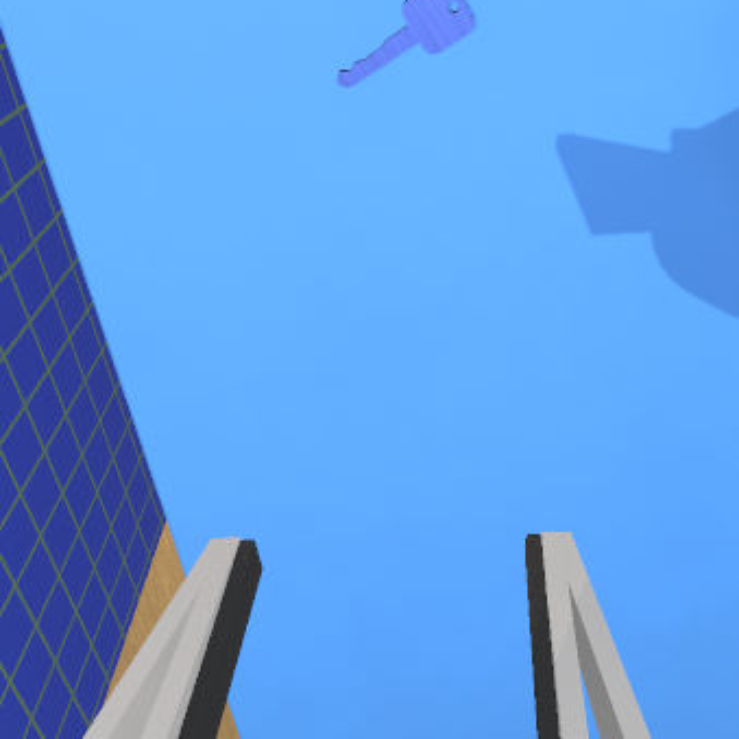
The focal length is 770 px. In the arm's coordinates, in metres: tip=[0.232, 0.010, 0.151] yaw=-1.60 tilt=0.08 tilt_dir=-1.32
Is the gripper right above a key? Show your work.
Key: pixel (419, 29)
Spot straight below the gripper: (399, 70)
Offset right in the image ≈ 0.009 m
Offset up in the image ≈ 0.014 m
Image right, in the arm's axes = (cos(yaw), sin(yaw)) = (cos(-1.60), sin(-1.60)) = (-0.029, -1.000)
Image up, in the arm's axes = (-sin(yaw), cos(yaw)) = (1.000, -0.029)
Move = offset right × image right + offset up × image up = 0.009 × (-0.029, -1.000) + 0.014 × (1.000, -0.029) = (0.014, -0.009) m
Target = tip + move = (0.232, 0.010) + (0.014, -0.009) = (0.246, 0.001) m
Distance to move = √(0.014² + (-0.009)²) = 0.017 m
Lined up (within 0.02 m)? 0.017 < 0.02, so yes
